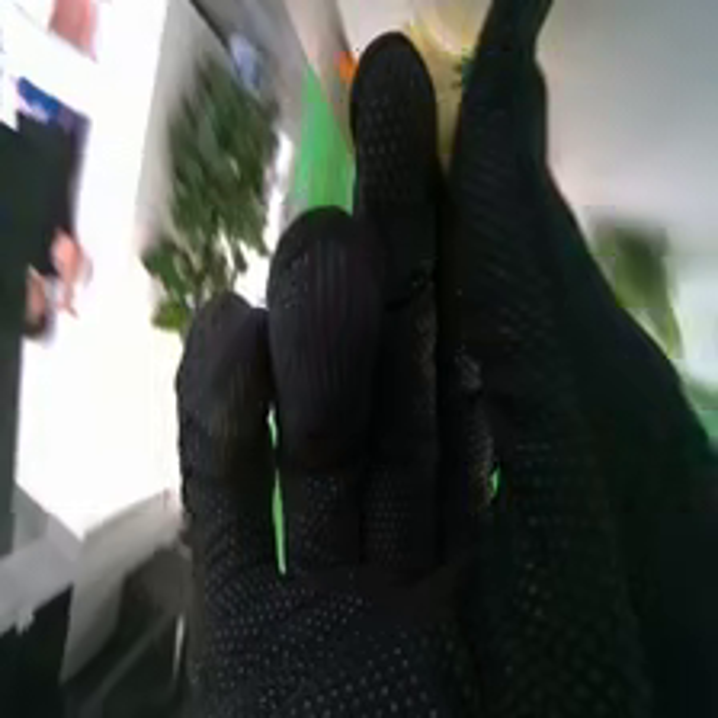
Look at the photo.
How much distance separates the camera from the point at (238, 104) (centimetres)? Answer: Close to 270.2 centimetres.
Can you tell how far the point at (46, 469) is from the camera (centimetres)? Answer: The point at (46, 469) sits about 279.6 centimetres away.
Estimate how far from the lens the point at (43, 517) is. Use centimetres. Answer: Close to 284.5 centimetres.
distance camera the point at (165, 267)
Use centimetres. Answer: 282.5 centimetres.
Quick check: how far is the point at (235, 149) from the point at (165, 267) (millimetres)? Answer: About 769 millimetres apart.
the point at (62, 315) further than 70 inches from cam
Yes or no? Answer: Yes
